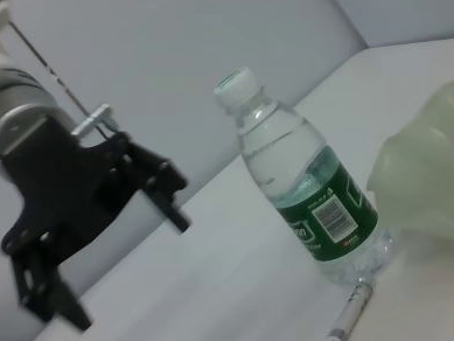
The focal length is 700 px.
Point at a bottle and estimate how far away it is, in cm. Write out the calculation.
Pixel: (293, 165)
Edge pixels: (229, 76), (372, 276)
Size in pixels = √((372 − 229)² + (276 − 76)²) = 246 px
Real size ≈ 17.9 cm
Distance = focal length × real size ÷ size in pixels = 700 × 17.9 ÷ 246 = 50.9 cm
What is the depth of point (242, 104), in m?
0.489
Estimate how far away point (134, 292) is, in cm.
78.4
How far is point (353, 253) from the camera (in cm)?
50.8
